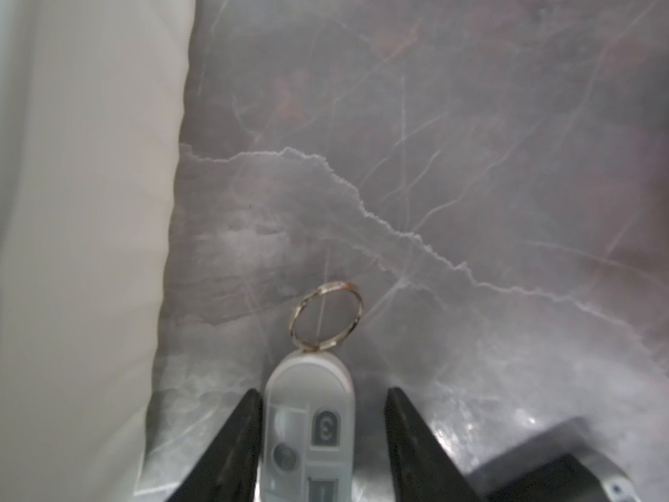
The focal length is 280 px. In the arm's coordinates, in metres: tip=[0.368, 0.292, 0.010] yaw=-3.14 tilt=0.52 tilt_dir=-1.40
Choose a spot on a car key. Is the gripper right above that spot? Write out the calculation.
Car key: pixel (309, 434)
Spot straight below the gripper: (314, 405)
Error right in the image ≈ 0.000 m
Error up in the image ≈ -0.001 m
Image right, in the arm's axes = (cos(yaw), sin(yaw)) = (cos(-3.14), sin(-3.14)) = (-1.000, -0.002)
Image up, in the arm's axes = (-sin(yaw), cos(yaw)) = (0.002, -1.000)
Move = error right × image right + error up × image up = 0.000 × (-1.000, -0.002) + (-0.001) × (0.002, -1.000) = (0.000, 0.001) m
New position = tip + move = (0.368, 0.292) + (0.000, 0.001) = (0.368, 0.293) m
Distance to move = √(0.000² + 0.001²) = 0.001 m
Lined up (within 0.02 m)? 0.001 < 0.02, so yes
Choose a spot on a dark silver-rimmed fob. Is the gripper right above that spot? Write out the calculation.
Dark silver-rimmed fob: pixel (553, 477)
Spot straight below the gripper: (314, 405)
Error right in the image ≈ 0.072 m
Error up in the image ≈ -0.014 m
Image right, in the arm's axes = (cos(yaw), sin(yaw)) = (cos(-3.14), sin(-3.14)) = (-1.000, -0.002)
Image up, in the arm's axes = (-sin(yaw), cos(yaw)) = (0.002, -1.000)
Move = error right × image right + error up × image up = 0.072 × (-1.000, -0.002) + (-0.014) × (0.002, -1.000) = (-0.072, 0.014) m
New position = tip + move = (0.368, 0.292) + (-0.072, 0.014) = (0.296, 0.306) m
Distance to move = √((-0.072)² + 0.014²) = 0.073 m
Lined up (within 0.02 m)? 0.073 ≥ 0.02, so no
